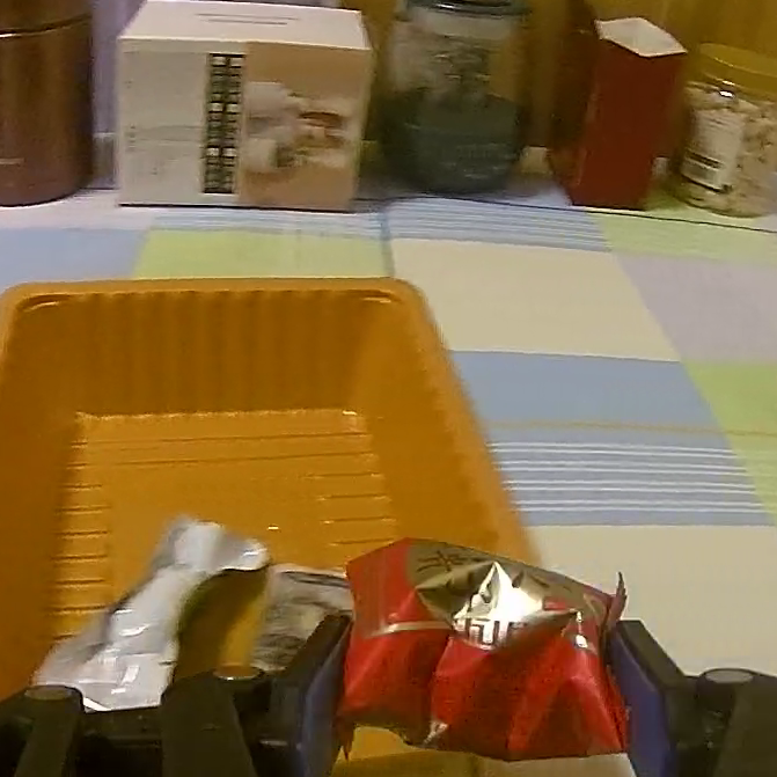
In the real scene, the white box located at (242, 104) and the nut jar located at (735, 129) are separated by 40.7 centimetres, point to point.
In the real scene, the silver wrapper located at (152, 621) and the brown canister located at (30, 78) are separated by 46.1 centimetres, point to point.
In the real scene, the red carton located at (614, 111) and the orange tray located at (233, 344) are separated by 38.4 centimetres, point to point.
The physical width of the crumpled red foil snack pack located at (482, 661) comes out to 4.2 centimetres.
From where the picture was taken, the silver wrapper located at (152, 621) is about 28.6 centimetres away.
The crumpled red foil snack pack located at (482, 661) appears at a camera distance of 12.9 centimetres.
